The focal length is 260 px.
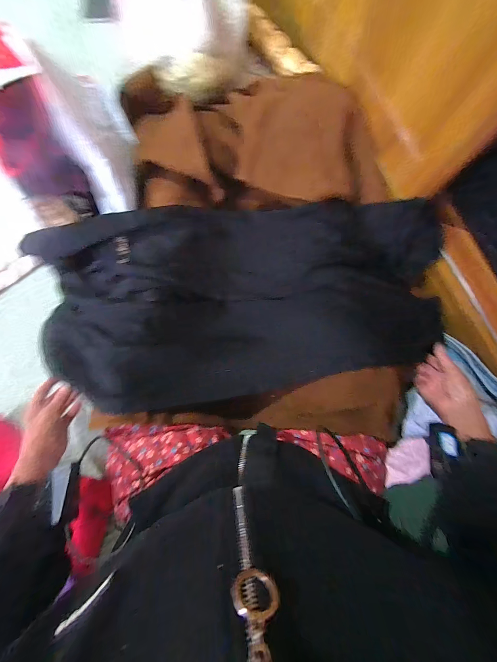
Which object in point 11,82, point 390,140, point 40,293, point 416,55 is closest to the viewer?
point 11,82

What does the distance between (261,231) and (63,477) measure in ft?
1.653

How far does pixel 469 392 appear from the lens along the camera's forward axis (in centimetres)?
40.9

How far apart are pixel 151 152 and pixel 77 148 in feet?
0.366

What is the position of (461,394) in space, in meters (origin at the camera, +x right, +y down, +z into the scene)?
(0.339, 0.100, 0.412)

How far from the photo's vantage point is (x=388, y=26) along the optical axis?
0.415 metres

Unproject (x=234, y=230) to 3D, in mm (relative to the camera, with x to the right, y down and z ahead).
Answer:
(-28, -197, 505)

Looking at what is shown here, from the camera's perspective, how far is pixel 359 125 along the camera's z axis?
47.9 centimetres

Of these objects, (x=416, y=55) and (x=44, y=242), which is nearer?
(x=416, y=55)

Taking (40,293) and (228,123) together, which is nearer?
(228,123)

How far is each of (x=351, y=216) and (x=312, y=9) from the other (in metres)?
0.413

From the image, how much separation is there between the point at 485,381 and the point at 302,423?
1.160 ft

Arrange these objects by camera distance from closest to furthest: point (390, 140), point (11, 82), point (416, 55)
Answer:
point (11, 82) < point (416, 55) < point (390, 140)

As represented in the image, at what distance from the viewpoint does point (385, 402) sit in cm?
38.6

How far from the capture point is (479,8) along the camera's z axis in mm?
310

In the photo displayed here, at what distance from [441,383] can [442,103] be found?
43.1 centimetres

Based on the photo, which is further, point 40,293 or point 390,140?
point 40,293

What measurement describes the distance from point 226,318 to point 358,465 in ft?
1.033

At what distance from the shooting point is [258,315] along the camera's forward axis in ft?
1.524

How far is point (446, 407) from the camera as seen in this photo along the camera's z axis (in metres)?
0.425

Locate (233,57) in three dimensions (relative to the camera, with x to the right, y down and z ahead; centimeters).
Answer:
(-2.9, -52.0, 49.2)

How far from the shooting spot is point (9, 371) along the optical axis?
1.768 feet

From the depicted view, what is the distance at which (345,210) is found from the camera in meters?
0.502
